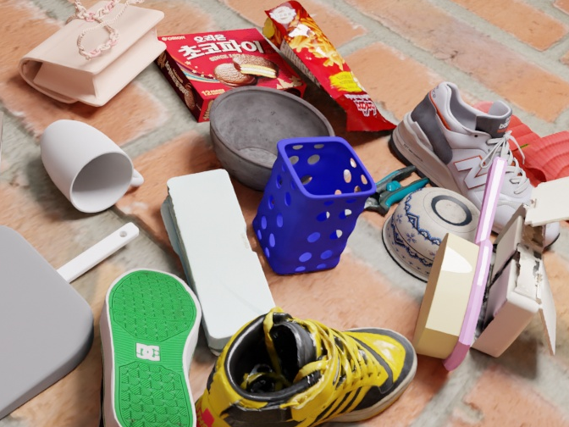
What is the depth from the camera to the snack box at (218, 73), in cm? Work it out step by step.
Edges: (165, 77), (300, 77)
Real span across the view ~ 17.5 cm
Span in pixels = 300 - 165 = 135 px
Focal length ~ 780 px
Depth = focal length * real span / span in pixels = 780 * 17.5 / 135 = 101.1 cm
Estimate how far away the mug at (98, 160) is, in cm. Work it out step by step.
Edges: (51, 123), (117, 201)
Real span across the view ~ 10.6 cm
Span in pixels = sqrt((117 - 51)**2 + (201 - 123)**2) = 102 px
Depth = focal length * real span / span in pixels = 780 * 10.6 / 102 = 81.1 cm
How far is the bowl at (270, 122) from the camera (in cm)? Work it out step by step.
Edges: (223, 168), (308, 102)
Real span across the view ~ 12.2 cm
Span in pixels = sqrt((308 - 223)**2 + (168 - 102)**2) = 108 px
Depth = focal length * real span / span in pixels = 780 * 12.2 / 108 = 88.1 cm
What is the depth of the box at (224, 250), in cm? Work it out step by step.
Edges: (176, 176), (233, 334)
Real span across the view ~ 16.2 cm
Span in pixels = sqrt((233 - 176)**2 + (334 - 176)**2) = 168 px
Depth = focal length * real span / span in pixels = 780 * 16.2 / 168 = 75.2 cm
